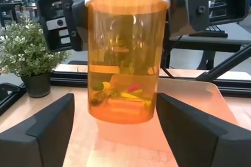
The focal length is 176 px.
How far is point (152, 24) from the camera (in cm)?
8.0
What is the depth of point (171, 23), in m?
0.11
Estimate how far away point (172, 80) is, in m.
0.44
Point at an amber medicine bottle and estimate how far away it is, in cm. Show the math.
Pixel: (124, 65)
Edge pixels: (88, 59), (160, 59)
Apparent size = 160 − 88 = 72 px
Real size ≈ 3.6 cm
Distance from the camera = focal length × real size ÷ apparent size = 176 × 3.6 ÷ 72 = 8.8 cm
